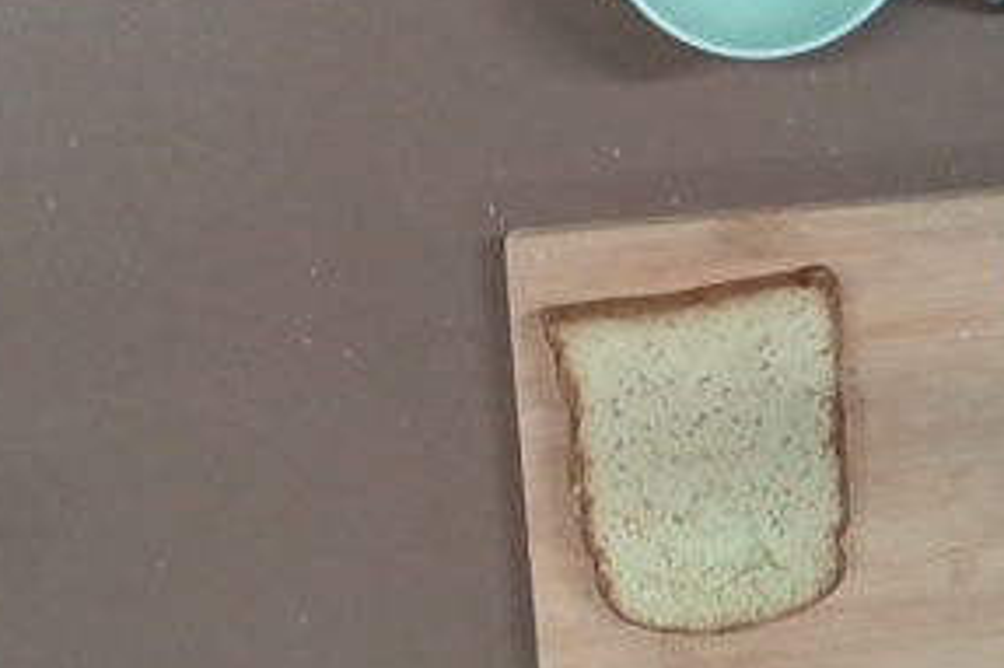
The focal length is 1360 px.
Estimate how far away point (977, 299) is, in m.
0.54
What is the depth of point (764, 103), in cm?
53.9
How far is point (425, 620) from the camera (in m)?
0.58
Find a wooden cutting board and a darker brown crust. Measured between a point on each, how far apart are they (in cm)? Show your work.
Wooden cutting board: pixel (956, 631), depth ≈ 57.2 cm
Darker brown crust: pixel (816, 281), depth ≈ 53.3 cm
Difference across the image ≈ 16.5 cm
Depth difference = 57.2 - 53.3 = 3.9 cm
Total distance = sqrt(difference across the image^2 + depth difference^2) = sqrt(16.5^2 + 3.9^2) = 17.0 cm
